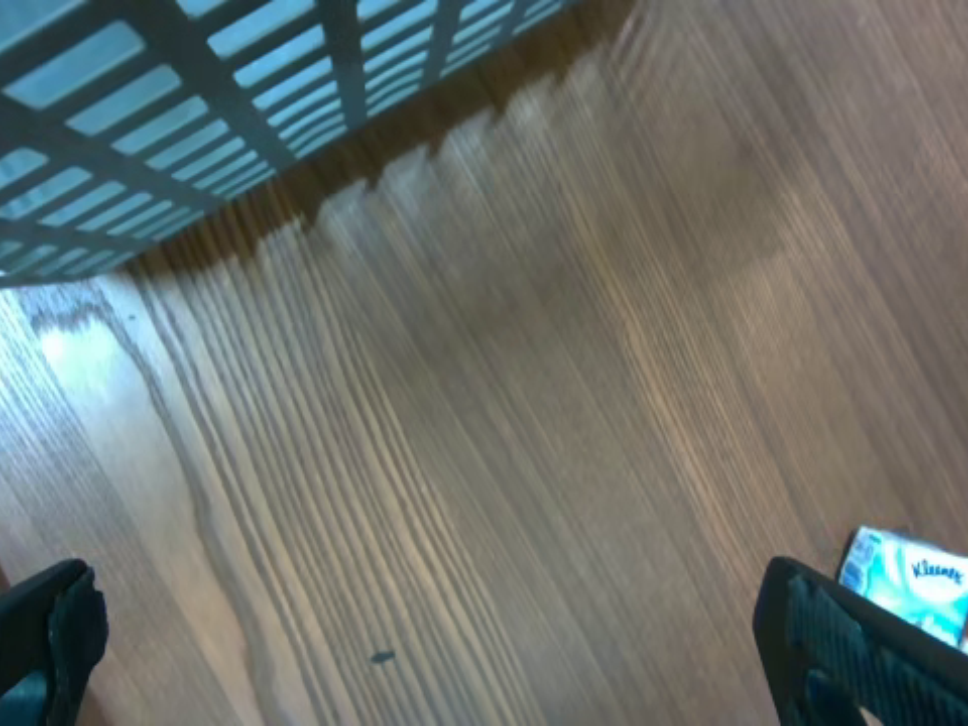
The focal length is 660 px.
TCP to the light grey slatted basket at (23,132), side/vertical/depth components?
0.086 m to the left; 0.056 m up; 0.074 m forward
